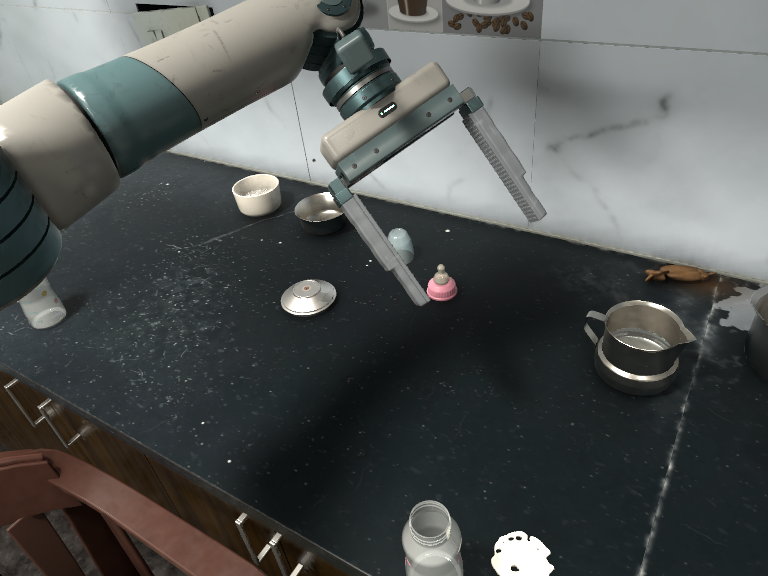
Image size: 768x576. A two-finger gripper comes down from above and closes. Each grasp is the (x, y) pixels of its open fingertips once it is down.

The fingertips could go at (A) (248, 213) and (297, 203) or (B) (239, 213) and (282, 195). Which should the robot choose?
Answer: B

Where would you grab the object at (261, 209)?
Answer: [[236, 212], [285, 201]]

